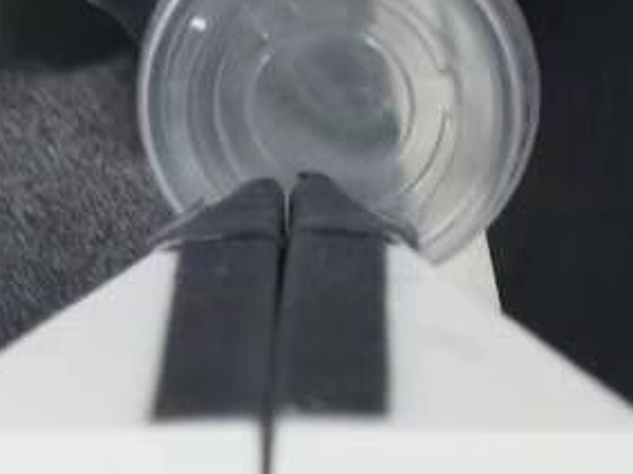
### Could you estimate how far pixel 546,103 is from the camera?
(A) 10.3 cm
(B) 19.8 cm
B

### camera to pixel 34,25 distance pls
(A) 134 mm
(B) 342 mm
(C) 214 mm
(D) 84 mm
C

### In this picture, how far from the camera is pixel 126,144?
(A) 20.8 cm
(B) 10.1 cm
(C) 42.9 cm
A

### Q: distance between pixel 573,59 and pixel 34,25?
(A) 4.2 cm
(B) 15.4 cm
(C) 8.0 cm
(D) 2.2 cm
C

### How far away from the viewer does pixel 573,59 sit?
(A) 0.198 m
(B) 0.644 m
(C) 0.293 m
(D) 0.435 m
A

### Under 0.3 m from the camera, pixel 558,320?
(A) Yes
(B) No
A

